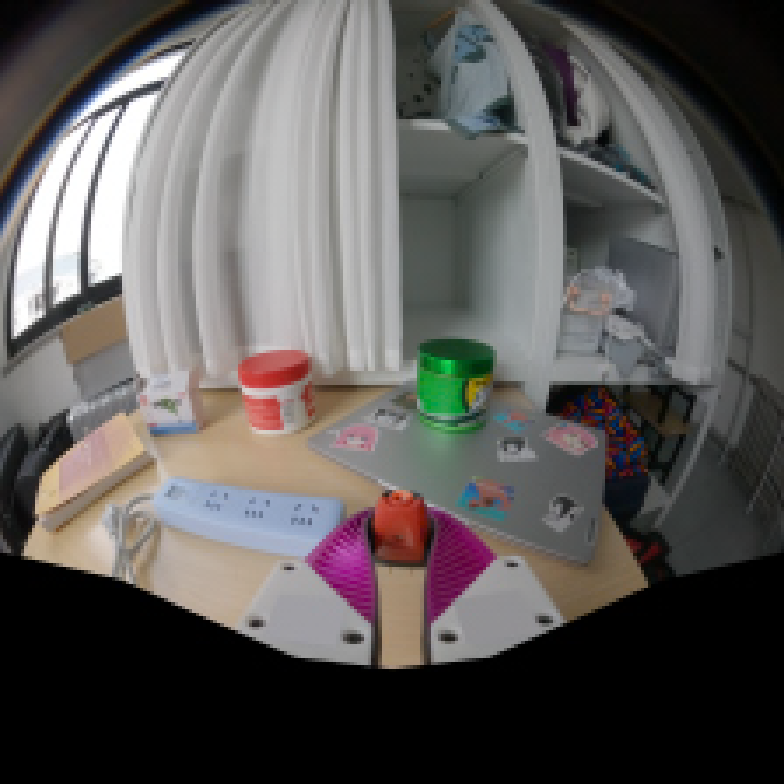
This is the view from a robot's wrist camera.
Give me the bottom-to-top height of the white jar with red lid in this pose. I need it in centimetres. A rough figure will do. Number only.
9

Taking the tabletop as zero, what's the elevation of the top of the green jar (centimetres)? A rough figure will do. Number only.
10

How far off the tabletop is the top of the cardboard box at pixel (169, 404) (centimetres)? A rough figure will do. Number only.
8

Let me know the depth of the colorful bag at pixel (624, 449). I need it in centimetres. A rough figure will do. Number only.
56

